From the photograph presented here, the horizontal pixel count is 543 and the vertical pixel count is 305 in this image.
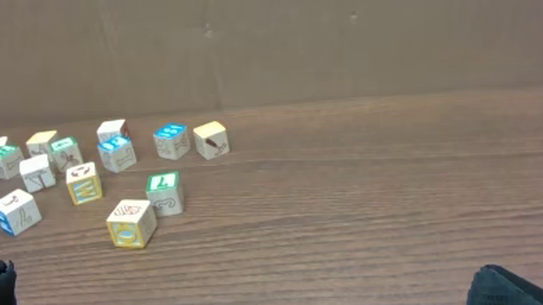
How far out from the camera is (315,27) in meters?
0.58

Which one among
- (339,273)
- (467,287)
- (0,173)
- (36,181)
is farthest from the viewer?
(0,173)

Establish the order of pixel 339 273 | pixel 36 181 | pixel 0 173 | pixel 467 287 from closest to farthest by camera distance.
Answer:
1. pixel 467 287
2. pixel 339 273
3. pixel 36 181
4. pixel 0 173

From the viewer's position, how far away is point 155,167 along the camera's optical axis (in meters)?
0.53

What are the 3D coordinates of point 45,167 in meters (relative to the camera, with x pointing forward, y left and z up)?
(0.503, 0.257, -0.017)

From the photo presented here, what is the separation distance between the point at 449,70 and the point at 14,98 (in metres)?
0.65

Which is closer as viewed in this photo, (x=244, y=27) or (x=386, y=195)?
(x=386, y=195)

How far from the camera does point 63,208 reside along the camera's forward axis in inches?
18.71

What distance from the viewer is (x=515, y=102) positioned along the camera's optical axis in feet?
1.81

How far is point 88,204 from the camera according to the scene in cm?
47.7

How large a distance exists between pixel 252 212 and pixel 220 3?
296 millimetres

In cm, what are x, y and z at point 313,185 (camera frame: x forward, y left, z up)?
(45.3, -4.2, -3.2)

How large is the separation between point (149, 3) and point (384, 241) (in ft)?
1.41

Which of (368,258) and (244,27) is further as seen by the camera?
(244,27)

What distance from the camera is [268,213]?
424 mm

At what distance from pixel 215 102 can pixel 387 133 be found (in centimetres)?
25.4

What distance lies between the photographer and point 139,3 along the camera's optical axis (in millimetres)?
589

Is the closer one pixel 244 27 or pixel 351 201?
pixel 351 201

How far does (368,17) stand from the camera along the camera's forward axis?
569 millimetres

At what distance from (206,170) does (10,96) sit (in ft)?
1.33

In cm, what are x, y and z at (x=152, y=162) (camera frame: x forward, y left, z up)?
(54.0, 14.3, -1.1)

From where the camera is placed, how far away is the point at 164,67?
2.075ft

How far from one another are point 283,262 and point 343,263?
47 millimetres
